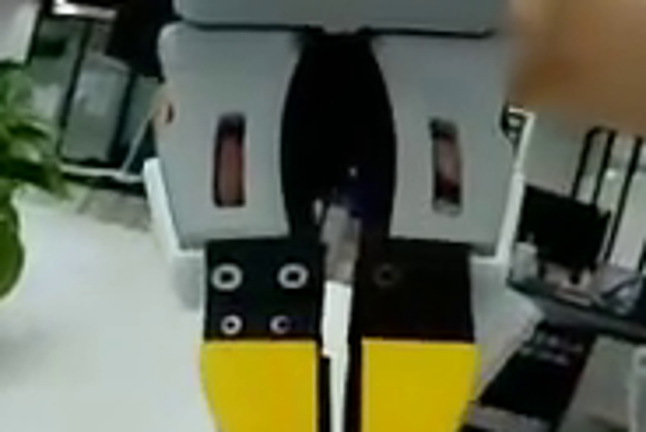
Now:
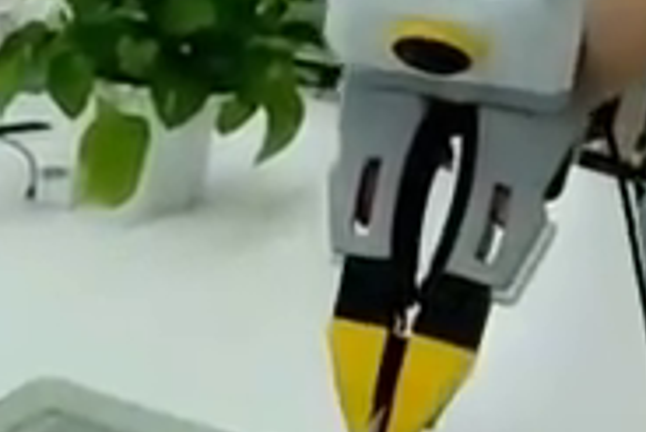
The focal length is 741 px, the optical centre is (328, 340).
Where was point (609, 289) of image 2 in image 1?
out of view
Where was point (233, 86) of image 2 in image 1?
out of view
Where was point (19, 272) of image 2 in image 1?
out of view
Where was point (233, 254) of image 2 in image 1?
out of view
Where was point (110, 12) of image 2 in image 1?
out of view
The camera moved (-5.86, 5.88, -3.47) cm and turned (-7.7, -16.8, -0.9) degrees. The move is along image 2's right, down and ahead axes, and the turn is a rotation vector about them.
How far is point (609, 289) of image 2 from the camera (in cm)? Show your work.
Match in image 1: out of view, so can't triangulate
Depth ≈ 76.7 cm
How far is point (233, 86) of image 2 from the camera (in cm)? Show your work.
Match in image 1: out of view, so can't triangulate
Depth ≈ 66.2 cm
